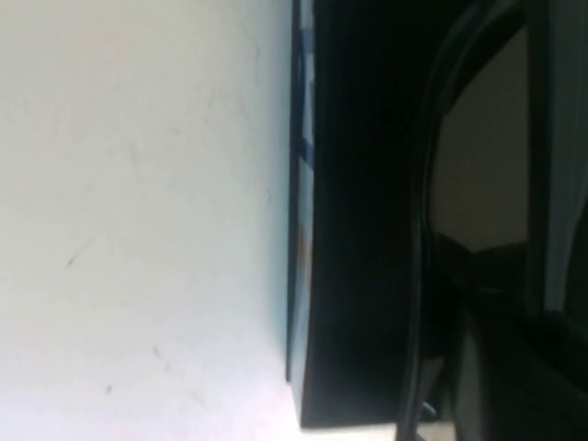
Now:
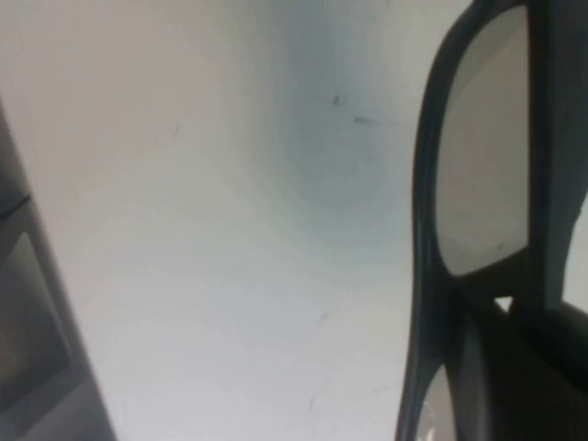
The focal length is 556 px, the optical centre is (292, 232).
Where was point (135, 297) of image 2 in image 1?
out of view
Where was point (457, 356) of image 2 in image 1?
on the gripper
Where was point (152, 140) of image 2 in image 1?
out of view
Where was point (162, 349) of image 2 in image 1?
out of view
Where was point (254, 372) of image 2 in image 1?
out of view
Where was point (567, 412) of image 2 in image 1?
on the gripper
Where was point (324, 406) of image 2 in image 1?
out of view
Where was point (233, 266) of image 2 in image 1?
out of view
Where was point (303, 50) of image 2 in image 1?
out of view
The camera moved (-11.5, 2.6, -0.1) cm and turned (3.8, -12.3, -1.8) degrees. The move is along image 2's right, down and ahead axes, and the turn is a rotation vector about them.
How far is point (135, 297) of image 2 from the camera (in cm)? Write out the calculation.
In image 1: out of view, so can't triangulate
Depth ≈ 24.6 cm
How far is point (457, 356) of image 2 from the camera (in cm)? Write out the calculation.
In image 1: it moves with the camera, so can't triangulate
Depth ≈ 12.2 cm
